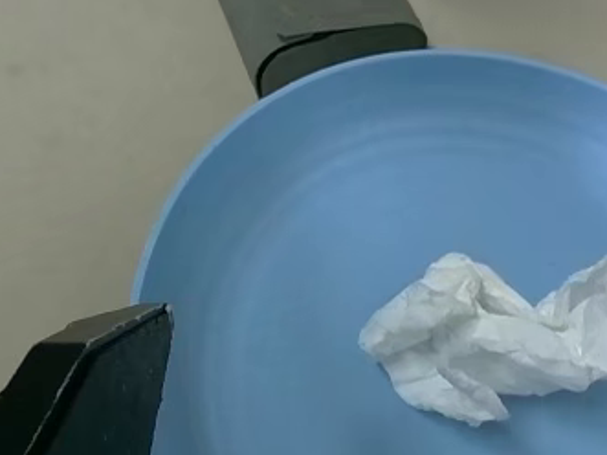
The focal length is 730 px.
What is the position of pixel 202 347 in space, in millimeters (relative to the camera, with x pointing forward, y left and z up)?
(168, 23, -28)

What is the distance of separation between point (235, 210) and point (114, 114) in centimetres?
6.2

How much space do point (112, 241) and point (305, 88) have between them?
2.63 inches

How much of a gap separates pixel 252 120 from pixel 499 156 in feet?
0.26

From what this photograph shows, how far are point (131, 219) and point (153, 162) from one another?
20mm

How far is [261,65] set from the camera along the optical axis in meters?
0.22

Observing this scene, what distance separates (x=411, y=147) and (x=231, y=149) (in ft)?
0.19

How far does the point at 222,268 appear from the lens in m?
0.18

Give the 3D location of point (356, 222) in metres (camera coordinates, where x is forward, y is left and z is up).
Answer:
(0.202, -0.015, 0.001)

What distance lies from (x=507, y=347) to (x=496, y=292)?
0.051 ft

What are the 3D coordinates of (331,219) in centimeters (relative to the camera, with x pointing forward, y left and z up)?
(20.0, -0.8, 0.2)

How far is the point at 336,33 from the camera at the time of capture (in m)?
0.23

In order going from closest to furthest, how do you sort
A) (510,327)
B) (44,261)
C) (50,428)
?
(50,428)
(510,327)
(44,261)

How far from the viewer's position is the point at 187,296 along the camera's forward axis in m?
0.17

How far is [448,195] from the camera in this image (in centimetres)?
21.2

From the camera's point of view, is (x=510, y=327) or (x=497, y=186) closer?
(x=510, y=327)

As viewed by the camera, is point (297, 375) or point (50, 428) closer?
point (50, 428)

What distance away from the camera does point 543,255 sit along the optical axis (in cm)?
20.5

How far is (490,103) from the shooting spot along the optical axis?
21.4 centimetres

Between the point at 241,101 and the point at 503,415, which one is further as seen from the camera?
the point at 241,101

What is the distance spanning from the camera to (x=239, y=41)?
23.2 centimetres

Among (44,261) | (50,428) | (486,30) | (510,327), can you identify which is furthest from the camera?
(486,30)

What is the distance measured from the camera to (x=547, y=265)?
203 millimetres
